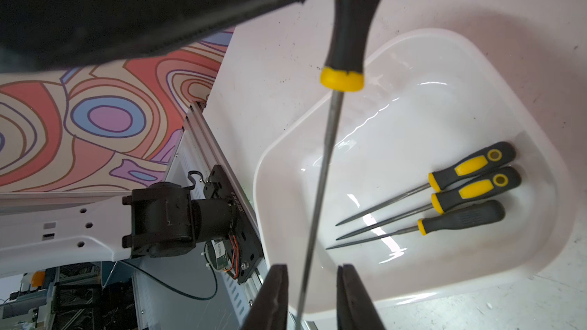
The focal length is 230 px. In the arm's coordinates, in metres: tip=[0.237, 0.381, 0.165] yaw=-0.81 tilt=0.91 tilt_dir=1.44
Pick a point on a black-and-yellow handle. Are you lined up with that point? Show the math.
Black-and-yellow handle: at (497, 155)
Going straight down, the gripper lands at: (423, 234)
Offset right in the picture ≈ 0.061 m
Offset up in the picture ≈ 0.059 m
Picture right, in the arm's axes = (cos(yaw), sin(yaw)) = (cos(-0.81), sin(-0.81)) = (0.689, -0.724)
Picture up, in the arm's axes = (-sin(yaw), cos(yaw)) = (0.724, 0.689)
Move = offset right × picture right + offset up × picture up = 0.061 × (0.689, -0.724) + 0.059 × (0.724, 0.689) = (0.085, -0.004) m
Goal = tip + move = (0.237, 0.381) + (0.085, -0.004) = (0.322, 0.377) m
Length of the move = √(0.085² + (-0.004)²) = 0.085 m
Lined up (within 0.02 m)? 0.085 ≥ 0.02, so no
